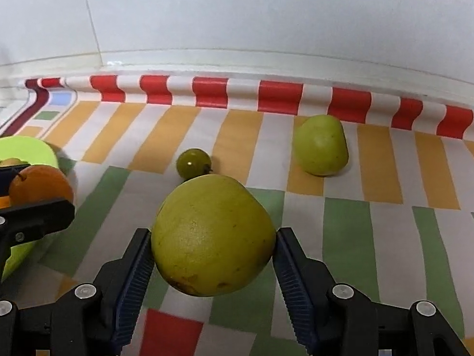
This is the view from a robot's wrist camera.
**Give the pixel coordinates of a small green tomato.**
x=192, y=162

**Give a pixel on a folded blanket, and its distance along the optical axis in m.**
I can't spot any folded blanket.

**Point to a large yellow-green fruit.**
x=213, y=241

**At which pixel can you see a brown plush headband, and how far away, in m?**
I don't see the brown plush headband anywhere in the frame.

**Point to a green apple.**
x=320, y=145

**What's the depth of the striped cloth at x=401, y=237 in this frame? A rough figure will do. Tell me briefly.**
The striped cloth at x=401, y=237 sits 0.18 m from the camera.

